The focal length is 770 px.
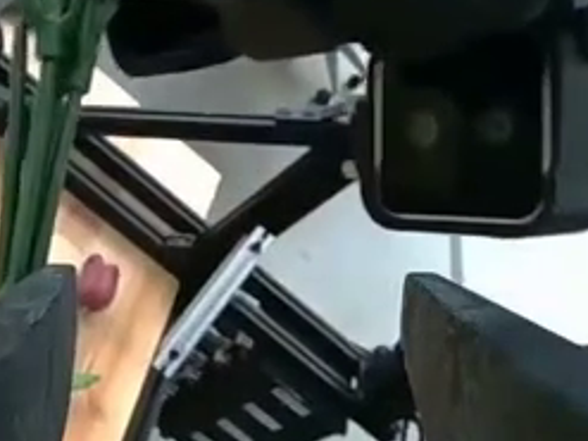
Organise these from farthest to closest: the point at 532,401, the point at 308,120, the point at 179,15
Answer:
the point at 308,120 → the point at 179,15 → the point at 532,401

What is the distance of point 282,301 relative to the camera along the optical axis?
809 mm

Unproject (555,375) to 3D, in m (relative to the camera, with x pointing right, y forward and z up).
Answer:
(0.025, 0.080, -0.015)

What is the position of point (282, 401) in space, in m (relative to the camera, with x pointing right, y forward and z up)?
(-0.015, 0.807, -0.184)

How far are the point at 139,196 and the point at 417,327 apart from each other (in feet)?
2.17

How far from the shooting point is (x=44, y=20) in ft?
0.33

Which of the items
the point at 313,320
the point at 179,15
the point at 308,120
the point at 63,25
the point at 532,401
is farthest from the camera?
the point at 313,320

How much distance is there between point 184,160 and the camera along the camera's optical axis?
84.0cm

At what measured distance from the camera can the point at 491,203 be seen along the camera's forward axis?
7.21 inches

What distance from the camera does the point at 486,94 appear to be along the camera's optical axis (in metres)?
0.18

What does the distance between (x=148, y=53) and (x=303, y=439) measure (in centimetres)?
68.1

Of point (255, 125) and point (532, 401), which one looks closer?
point (532, 401)

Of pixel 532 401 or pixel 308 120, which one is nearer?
pixel 532 401

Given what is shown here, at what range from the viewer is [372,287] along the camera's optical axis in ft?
9.01

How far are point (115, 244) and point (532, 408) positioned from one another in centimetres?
65.3

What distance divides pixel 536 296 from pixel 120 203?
3.14 meters

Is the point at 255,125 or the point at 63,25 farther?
the point at 255,125

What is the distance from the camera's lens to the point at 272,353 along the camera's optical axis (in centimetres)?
78.3

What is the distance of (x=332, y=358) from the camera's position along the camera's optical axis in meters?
0.83

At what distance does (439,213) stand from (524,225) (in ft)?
0.07

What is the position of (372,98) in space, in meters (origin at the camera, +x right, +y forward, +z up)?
(0.019, 0.198, 0.031)

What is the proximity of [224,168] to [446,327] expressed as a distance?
81.8 centimetres

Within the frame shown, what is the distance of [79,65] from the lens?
10.6cm
